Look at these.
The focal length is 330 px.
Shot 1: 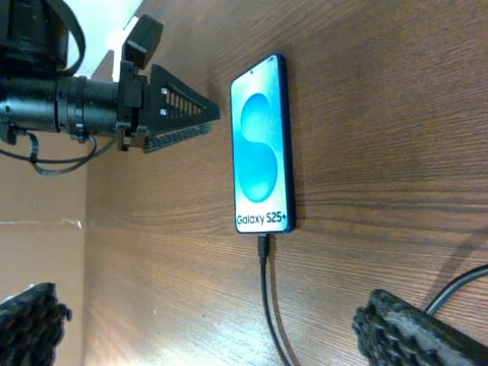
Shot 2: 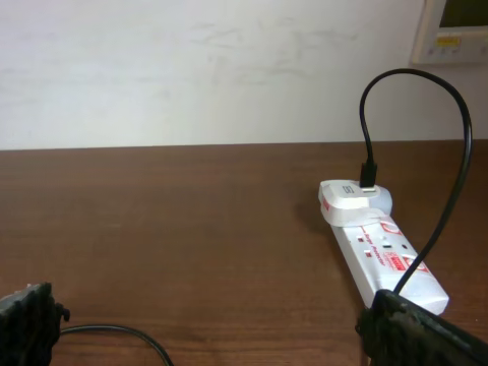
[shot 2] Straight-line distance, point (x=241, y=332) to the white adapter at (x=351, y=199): 18 centimeters.
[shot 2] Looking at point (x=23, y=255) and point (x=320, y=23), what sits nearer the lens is point (x=23, y=255).
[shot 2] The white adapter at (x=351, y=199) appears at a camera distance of 36 centimeters.
